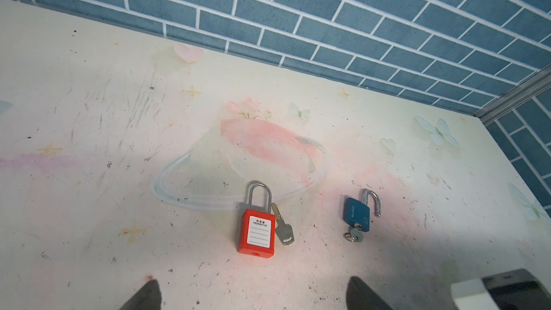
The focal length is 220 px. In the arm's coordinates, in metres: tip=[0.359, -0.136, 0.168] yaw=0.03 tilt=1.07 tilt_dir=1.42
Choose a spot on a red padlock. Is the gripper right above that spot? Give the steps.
Red padlock: pixel (257, 231)
Where the gripper would land: (202, 305)
Error right in the image: about 0.052 m
Error up in the image: about 0.067 m
Image right, in the arm's axes = (cos(yaw), sin(yaw)) = (cos(0.03), sin(0.03)) = (1.000, 0.030)
Image up, in the arm's axes = (-sin(yaw), cos(yaw)) = (-0.030, 1.000)
Move = error right * image right + error up * image up = 0.052 * (1.000, 0.030) + 0.067 * (-0.030, 1.000) = (0.050, 0.069) m
New position = tip + move = (0.359, -0.136) + (0.050, 0.069) = (0.409, -0.067) m
Distance to move = sqrt(0.050^2 + 0.069^2) = 0.085 m
Lined up (within 0.02 m)? 0.085 >= 0.02, so no
